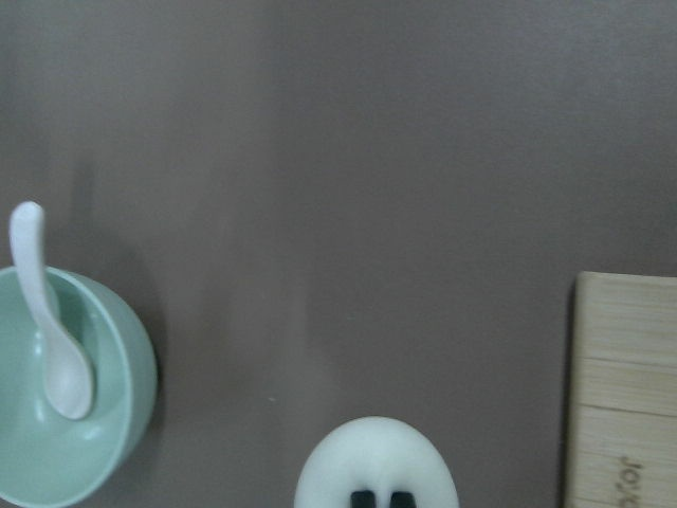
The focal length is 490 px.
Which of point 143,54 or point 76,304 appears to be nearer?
point 76,304

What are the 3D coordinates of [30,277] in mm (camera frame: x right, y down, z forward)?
(-164, 13, 259)

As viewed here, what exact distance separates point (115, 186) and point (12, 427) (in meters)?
0.161

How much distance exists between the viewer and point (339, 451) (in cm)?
16.1

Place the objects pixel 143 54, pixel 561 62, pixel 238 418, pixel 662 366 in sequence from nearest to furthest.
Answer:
pixel 662 366
pixel 561 62
pixel 238 418
pixel 143 54

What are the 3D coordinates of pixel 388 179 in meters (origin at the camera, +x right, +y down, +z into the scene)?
(0.028, -0.042, 0.278)

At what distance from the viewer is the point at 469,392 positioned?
26.3 cm

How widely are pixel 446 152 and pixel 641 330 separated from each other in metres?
0.131

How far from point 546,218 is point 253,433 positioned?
8.14 inches

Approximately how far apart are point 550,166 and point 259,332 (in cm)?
18.8

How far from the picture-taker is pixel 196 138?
0.309 metres

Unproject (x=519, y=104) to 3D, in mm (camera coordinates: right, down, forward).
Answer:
(96, -79, 262)

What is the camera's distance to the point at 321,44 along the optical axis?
0.291 m

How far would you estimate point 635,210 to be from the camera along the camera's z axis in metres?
0.246

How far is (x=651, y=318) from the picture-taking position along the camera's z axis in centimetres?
23.2

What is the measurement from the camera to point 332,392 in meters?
0.281

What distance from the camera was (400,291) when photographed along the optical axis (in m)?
0.275

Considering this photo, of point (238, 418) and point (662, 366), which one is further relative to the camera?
point (238, 418)

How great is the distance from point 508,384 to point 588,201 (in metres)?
0.104

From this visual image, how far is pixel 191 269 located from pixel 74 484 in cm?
13.6

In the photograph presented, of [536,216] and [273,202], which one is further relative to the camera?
[273,202]

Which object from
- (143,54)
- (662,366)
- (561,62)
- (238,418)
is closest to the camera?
(662,366)

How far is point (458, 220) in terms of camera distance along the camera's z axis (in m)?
0.268
